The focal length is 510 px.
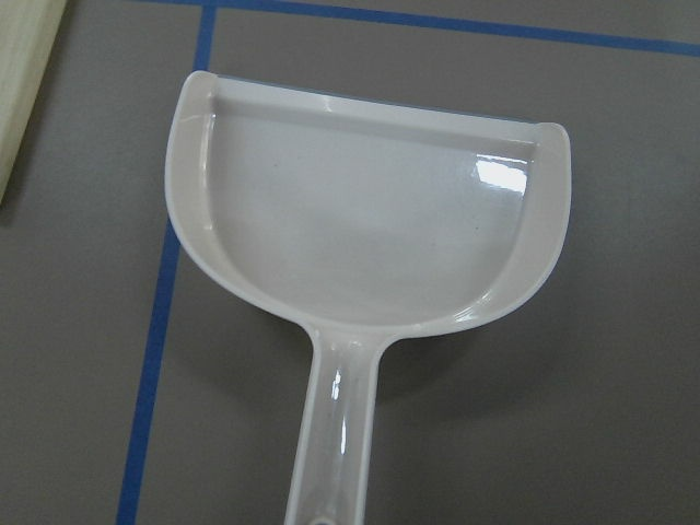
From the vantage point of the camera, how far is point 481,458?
0.28 m

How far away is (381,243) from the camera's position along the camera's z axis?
0.991 ft

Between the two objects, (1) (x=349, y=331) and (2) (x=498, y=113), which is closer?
(1) (x=349, y=331)

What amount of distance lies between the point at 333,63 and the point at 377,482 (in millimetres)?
262

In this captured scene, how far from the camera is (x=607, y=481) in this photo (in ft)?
0.94

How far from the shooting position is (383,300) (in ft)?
0.96

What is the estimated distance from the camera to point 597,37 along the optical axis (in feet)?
1.18

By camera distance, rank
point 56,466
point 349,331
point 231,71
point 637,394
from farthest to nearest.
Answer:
point 231,71 > point 637,394 > point 56,466 > point 349,331

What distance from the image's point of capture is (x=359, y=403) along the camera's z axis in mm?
232

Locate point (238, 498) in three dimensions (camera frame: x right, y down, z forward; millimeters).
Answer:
(-59, 124, 270)

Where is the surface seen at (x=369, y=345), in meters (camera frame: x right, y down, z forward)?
(0.009, 0.037, 0.240)

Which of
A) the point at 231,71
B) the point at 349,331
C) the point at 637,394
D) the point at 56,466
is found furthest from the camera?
the point at 231,71

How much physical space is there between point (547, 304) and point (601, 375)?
51mm

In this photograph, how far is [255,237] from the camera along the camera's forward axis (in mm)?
299

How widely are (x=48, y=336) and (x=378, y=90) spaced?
0.818ft

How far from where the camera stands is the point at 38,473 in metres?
0.27

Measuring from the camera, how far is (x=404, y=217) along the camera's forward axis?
30.6 centimetres

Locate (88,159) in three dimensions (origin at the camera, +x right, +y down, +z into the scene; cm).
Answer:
(-16.1, -6.5, 31.2)

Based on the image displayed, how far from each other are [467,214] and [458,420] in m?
0.12

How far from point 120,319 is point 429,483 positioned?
0.640 ft

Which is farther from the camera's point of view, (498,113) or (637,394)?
(498,113)

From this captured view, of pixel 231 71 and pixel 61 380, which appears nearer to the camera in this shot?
pixel 61 380

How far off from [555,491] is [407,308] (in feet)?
0.42
